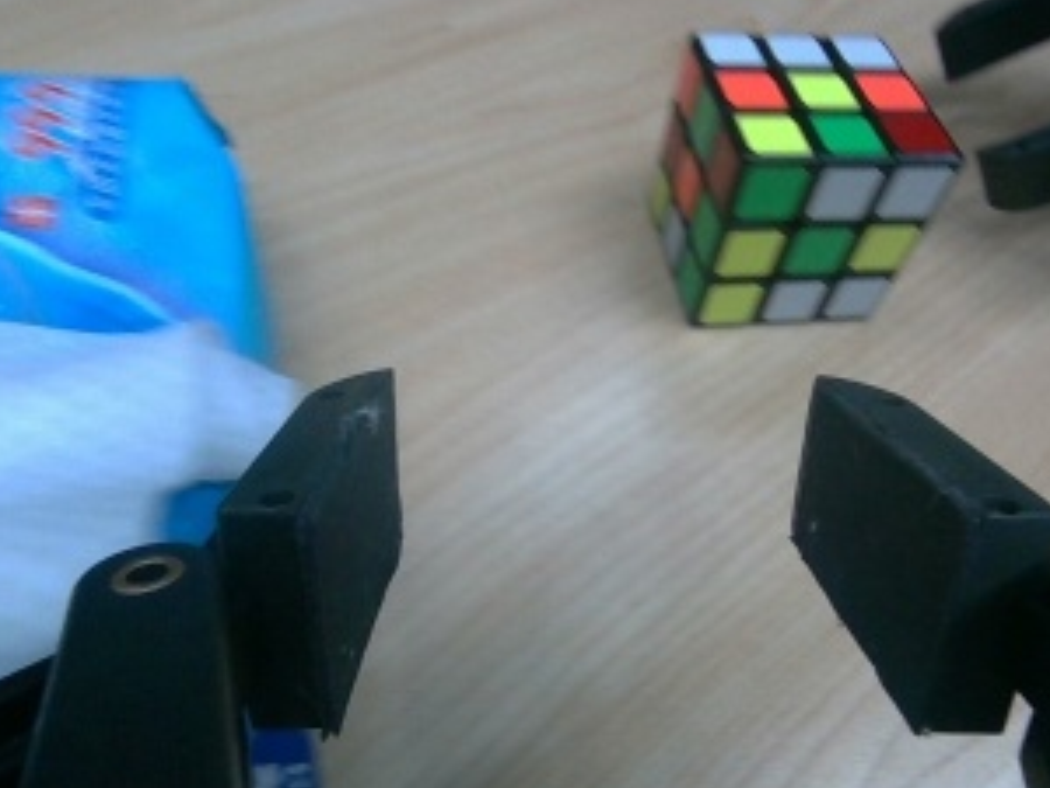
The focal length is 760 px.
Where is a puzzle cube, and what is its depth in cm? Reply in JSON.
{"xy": [806, 152], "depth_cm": 17.4}
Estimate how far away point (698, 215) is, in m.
0.203
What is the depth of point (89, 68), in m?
0.272
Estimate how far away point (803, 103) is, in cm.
18.5
